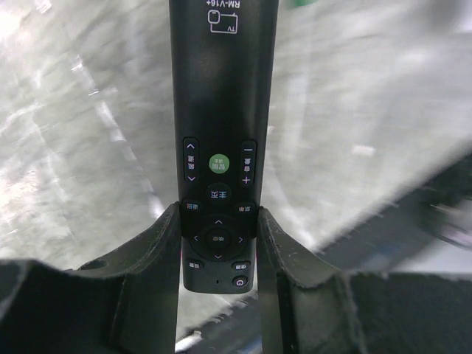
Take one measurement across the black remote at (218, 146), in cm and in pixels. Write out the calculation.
Real size ≈ 3.7 cm
Edges: (176, 146), (265, 146)
Size in pixels = 265 − 176 = 89 px
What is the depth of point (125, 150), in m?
0.162
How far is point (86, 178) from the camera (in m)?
0.159
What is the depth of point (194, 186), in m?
0.124
